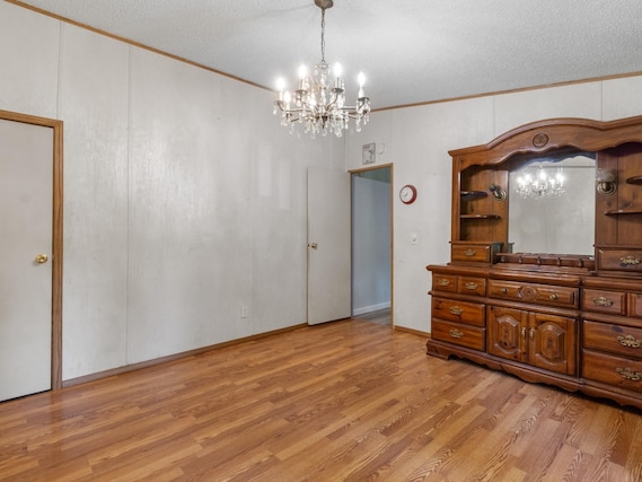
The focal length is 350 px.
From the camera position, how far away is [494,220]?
356 cm

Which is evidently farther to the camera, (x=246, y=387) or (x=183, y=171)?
(x=183, y=171)

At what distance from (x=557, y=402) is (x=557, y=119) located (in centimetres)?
220

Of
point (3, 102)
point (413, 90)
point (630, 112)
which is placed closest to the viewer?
point (3, 102)

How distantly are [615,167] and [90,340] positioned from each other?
4411 mm

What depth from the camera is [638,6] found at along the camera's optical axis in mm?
2260

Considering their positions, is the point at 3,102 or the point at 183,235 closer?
the point at 3,102

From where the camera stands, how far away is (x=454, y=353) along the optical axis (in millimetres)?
3295

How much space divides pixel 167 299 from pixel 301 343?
1.42m

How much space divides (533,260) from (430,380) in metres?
1.47

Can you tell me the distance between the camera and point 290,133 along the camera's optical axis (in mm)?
4137

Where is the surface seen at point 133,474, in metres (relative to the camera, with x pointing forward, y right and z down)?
(1.72, -0.91, 1.14)

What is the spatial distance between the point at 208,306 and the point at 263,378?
997 millimetres

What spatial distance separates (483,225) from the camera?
3637 mm

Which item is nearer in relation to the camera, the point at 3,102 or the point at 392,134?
the point at 3,102

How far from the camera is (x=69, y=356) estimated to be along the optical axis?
2.67 metres

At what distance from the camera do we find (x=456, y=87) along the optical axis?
3618 mm

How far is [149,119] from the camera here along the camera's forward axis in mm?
3061

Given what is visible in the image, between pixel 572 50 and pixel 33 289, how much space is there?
4.44 metres

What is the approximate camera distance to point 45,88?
8.40 ft

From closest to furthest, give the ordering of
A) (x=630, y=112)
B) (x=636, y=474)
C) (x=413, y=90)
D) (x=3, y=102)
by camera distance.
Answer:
(x=636, y=474) < (x=3, y=102) < (x=630, y=112) < (x=413, y=90)

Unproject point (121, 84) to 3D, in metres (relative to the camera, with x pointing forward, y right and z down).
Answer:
(2.91, -1.65, -1.29)

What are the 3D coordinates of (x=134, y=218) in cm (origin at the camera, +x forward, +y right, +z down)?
(299, -158, -19)
